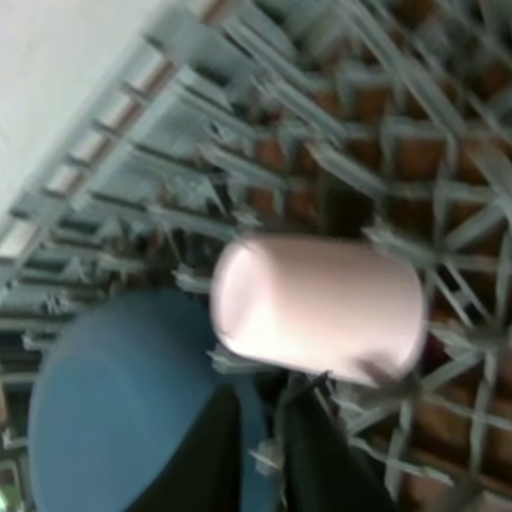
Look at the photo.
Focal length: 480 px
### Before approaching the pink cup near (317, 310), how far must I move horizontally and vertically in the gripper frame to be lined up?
Right: 2.7 centimeters; down: 4.0 centimeters

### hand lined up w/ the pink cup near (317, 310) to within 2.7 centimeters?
No

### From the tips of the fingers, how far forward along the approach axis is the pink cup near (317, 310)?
10.2 centimeters

